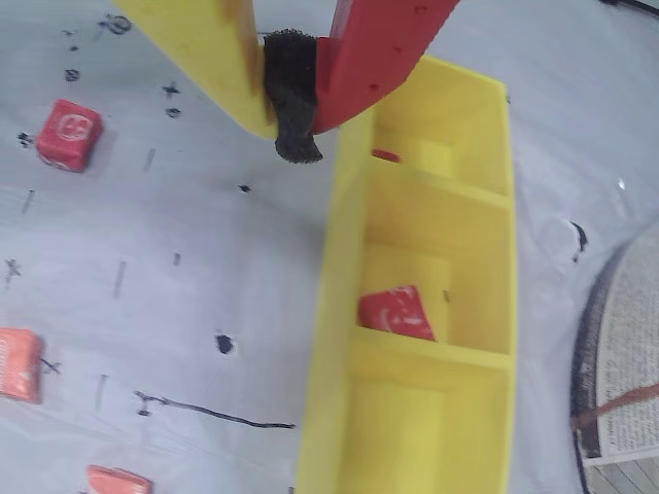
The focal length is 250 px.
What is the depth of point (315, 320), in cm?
20.1
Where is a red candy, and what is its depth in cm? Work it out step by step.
Position in the image: (69, 134)
Edges: (55, 166), (82, 107)
Size in pixels = √((82 − 55)² + (166 − 107)²) = 65 px
Physical size ≈ 4.9 cm
Distance from the camera = focal length × physical size ÷ size in pixels = 250 × 4.9 ÷ 65 = 18.8 cm
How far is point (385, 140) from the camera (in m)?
0.245
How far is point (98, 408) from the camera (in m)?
0.163
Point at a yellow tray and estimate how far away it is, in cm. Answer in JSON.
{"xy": [408, 416], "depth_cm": 19.8}
